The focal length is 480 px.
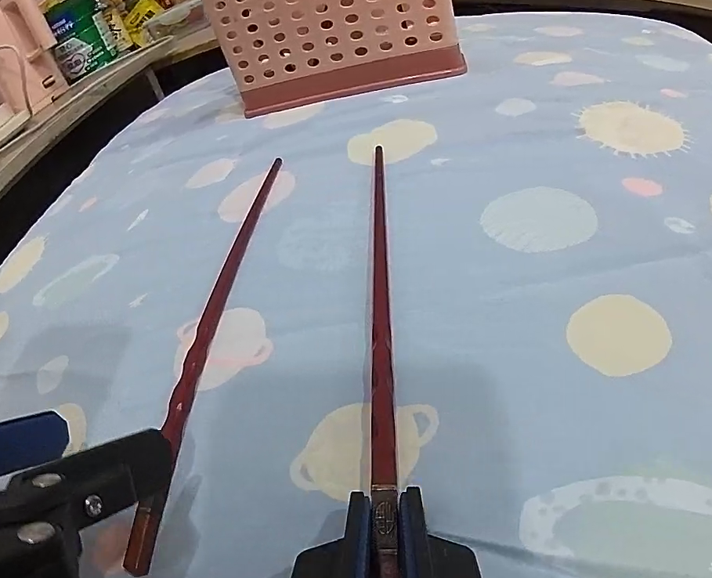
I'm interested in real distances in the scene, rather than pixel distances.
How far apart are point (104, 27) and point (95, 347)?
900mm

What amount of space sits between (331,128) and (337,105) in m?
0.044

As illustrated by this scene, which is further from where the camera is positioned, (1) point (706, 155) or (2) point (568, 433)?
(1) point (706, 155)

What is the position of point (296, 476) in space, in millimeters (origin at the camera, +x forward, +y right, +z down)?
(136, -18, 55)

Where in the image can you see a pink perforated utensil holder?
(329, 11)

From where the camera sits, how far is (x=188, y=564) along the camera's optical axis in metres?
0.122

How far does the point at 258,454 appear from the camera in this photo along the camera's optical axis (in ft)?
0.477

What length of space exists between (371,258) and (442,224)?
3.4cm

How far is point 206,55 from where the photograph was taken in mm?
728

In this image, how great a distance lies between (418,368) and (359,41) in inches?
11.22

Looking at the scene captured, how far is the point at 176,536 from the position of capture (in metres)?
0.130

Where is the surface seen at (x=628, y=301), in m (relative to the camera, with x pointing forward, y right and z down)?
(0.149, 0.093, 0.001)

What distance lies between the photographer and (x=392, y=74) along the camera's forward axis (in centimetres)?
35.3

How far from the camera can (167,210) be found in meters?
0.300

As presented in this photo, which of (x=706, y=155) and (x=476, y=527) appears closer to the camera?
(x=476, y=527)

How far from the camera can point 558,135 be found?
24.1 cm

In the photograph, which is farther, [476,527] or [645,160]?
[645,160]

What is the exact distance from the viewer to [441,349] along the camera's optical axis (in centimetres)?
15.6
